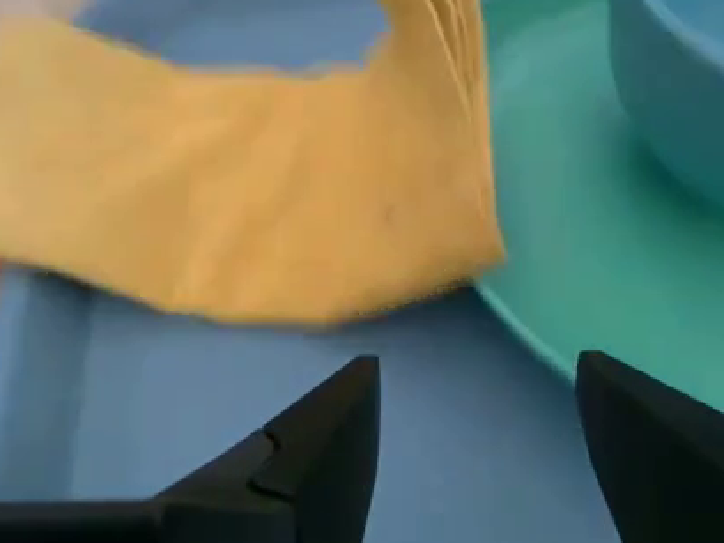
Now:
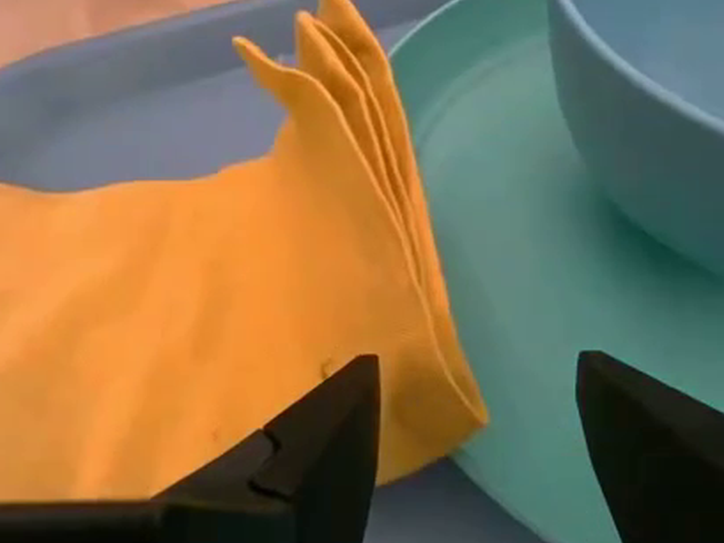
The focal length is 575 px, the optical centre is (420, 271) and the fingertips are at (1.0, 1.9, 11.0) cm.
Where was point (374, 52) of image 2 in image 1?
out of view
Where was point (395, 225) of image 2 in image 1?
[457, 110]
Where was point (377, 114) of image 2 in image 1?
[463, 29]
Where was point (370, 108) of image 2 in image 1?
[459, 24]
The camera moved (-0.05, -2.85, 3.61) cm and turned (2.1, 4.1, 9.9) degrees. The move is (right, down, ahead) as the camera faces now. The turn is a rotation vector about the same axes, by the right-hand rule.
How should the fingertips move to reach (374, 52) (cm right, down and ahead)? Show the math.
Same point in image 1: out of view, so can't triangulate
Depth ~ 14.6 cm
Right of the camera = (x - centre x) * depth / focal length = (374 - 420) * 14.6 / 575 = -1.2 cm
Down from the camera = (y - centre y) * depth / focal length = (52 - 271) * 14.6 / 575 = -5.6 cm
From the fingertips = (right, down, depth) - fingertips = (-1.2, -5.6, 14.6) - (1.0, 1.9, 11.0) = (-2.2, -7.5, 3.6) cm
Between the fingers? no
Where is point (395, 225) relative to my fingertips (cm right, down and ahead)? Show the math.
Same point in image 1: (457, 110)
Lens distortion: small
Without the rotation = (457, 110) rotated by (-2.1, -4.1, -9.9) degrees = (390, 132)
Shift in y = 132 - 225 = -93 px
Pixels from centre = 132 - 271 = -139 px
Depth = (focal length * move down - pixels from centre * move ahead) / shift = (575 * (-2.85) - (-139) * 3.61) / (-93) = (-1638.75 - (-501.79)) / (-93) = -1136.96 / (-93) = 12.2 cm
Right of the camera = (x - centre x) * depth / focal length = (395 - 420) * 12.2 / 575 = -0.5 cm
Down from the camera = (y - centre y) * depth / focal length = (225 - 271) * 12.2 / 575 = -1.0 cm
From the fingertips = (right, down, depth) - fingertips = (-0.5, -1.0, 12.2) - (1.0, 1.9, 11.0) = (-1.5, -2.9, 1.2) cm
Between the fingers? no
